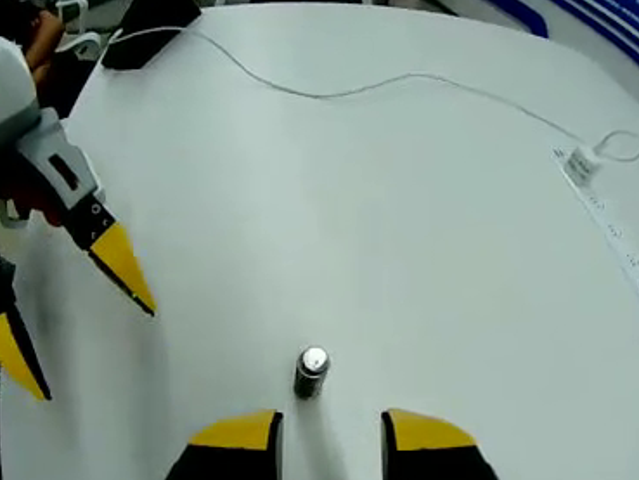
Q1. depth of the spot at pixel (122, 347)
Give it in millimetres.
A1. 205

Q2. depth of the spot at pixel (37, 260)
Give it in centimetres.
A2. 23.3

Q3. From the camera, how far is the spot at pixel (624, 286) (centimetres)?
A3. 27.1

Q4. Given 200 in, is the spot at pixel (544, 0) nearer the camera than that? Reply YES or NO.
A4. YES

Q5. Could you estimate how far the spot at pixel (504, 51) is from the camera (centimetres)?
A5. 58.4

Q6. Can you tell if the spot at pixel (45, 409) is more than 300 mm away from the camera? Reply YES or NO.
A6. NO

